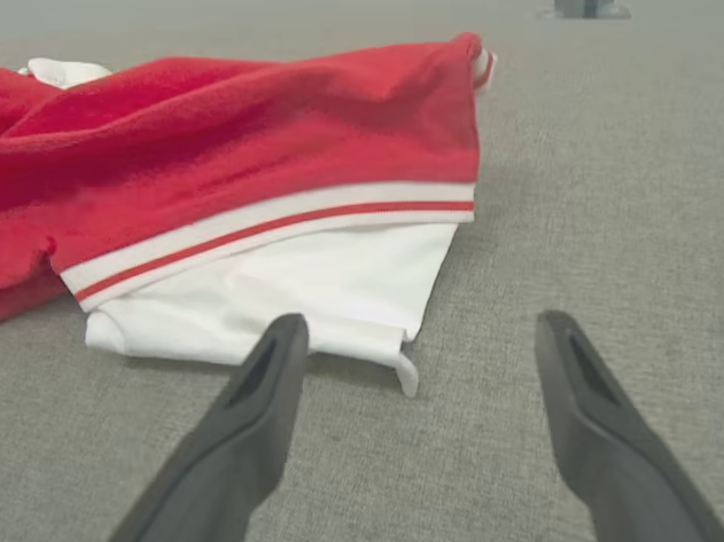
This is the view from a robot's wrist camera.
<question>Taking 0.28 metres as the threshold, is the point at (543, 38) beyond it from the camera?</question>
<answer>Yes</answer>
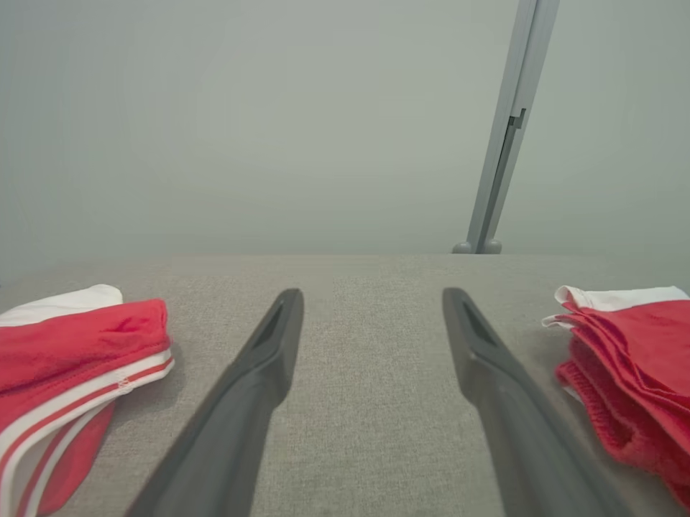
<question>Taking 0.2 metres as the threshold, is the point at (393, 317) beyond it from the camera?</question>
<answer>Yes</answer>
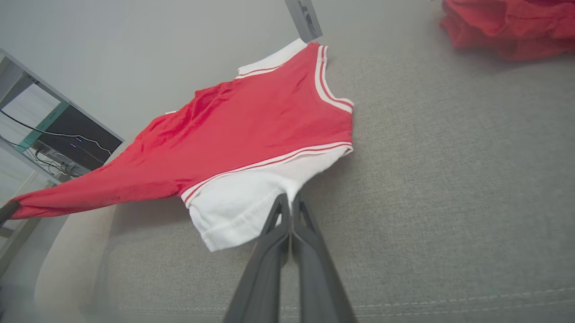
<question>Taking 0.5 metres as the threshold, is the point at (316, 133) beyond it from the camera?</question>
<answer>No</answer>
